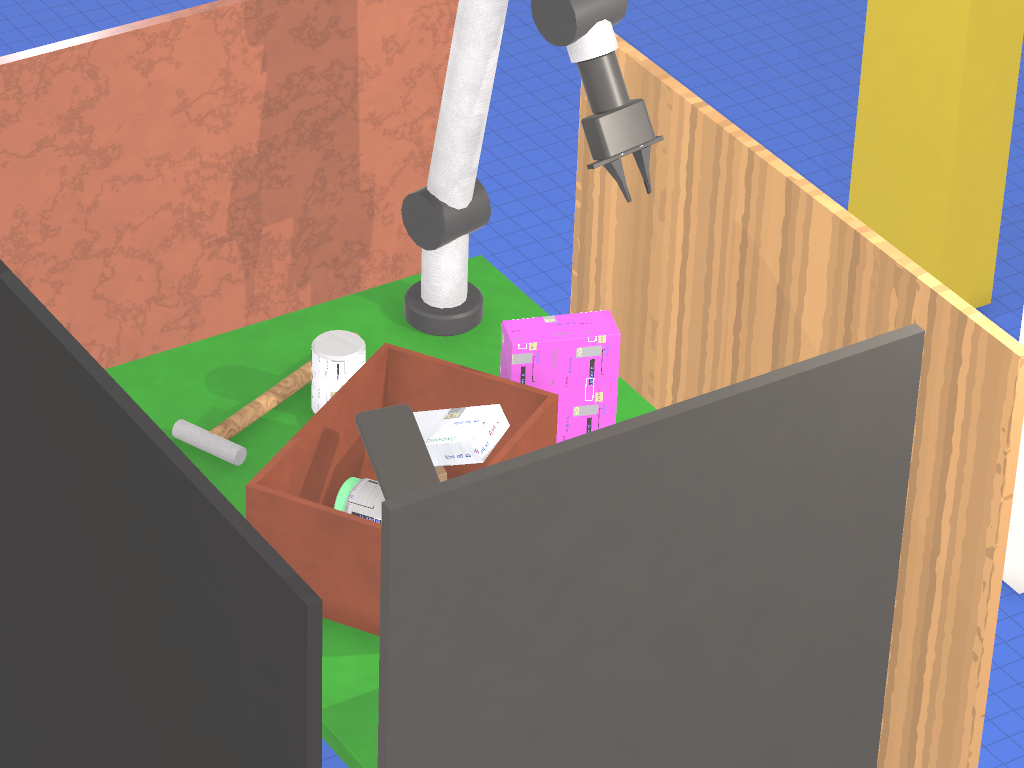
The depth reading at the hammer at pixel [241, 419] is 517 cm.
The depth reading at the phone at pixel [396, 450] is 490 cm.
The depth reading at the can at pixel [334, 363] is 515 cm.
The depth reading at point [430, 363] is 504 cm.
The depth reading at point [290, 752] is 447 cm.
